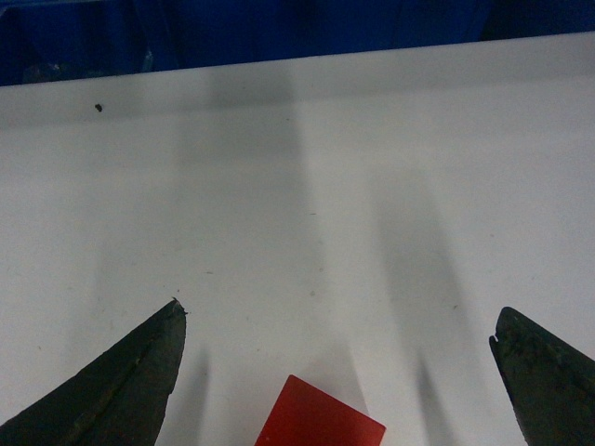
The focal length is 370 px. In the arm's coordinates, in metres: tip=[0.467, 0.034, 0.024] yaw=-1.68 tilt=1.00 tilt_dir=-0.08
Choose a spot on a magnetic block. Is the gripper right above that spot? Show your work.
Magnetic block: at (321, 421)
Spot straight below the gripper: (335, 352)
Gap right in the picture ≈ -0.006 m
Gap up in the picture ≈ -0.026 m
Picture right, in the arm's axes = (cos(yaw), sin(yaw)) = (cos(-1.68), sin(-1.68)) = (-0.109, -0.994)
Picture up, in the arm's axes = (-sin(yaw), cos(yaw)) = (0.994, -0.109)
Move = gap right × picture right + gap up × picture up = -0.006 × (-0.109, -0.994) + (-0.026) × (0.994, -0.109) = (-0.025, 0.009) m
Target = tip + move = (0.467, 0.034) + (-0.025, 0.009) = (0.442, 0.043) m
Distance to move = √((-0.025)² + 0.009²) = 0.027 m
Lined up (within 0.02 m)? 0.027 ≥ 0.02, so no
